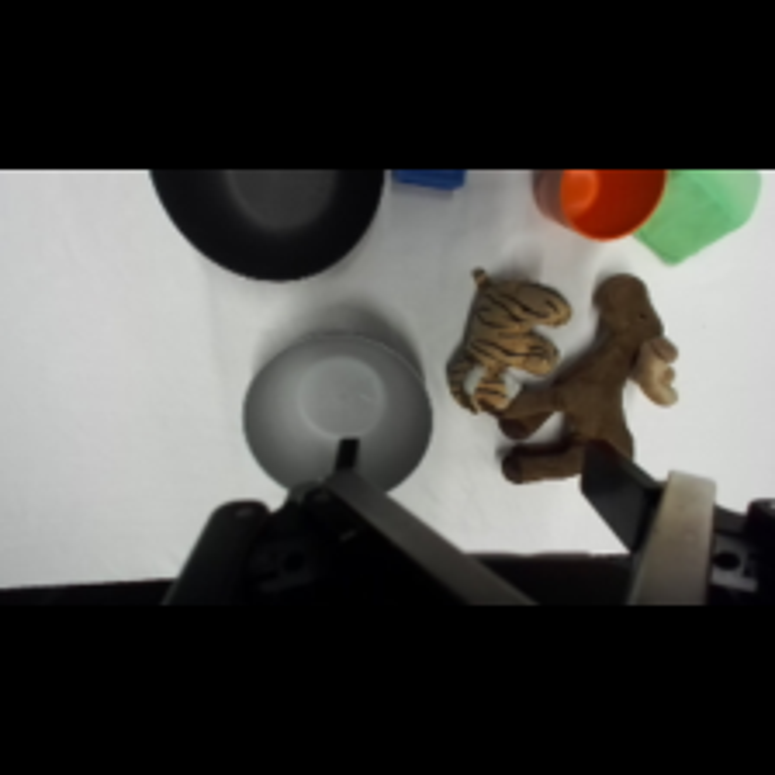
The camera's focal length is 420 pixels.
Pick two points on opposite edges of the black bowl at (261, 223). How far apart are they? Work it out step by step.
Physical span ~ 15.0 cm
Edges: (178, 224), (368, 224)
Span in pixels = 368 - 178 = 190 px
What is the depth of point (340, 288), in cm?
40.5
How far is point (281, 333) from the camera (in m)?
0.420
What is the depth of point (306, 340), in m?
0.389
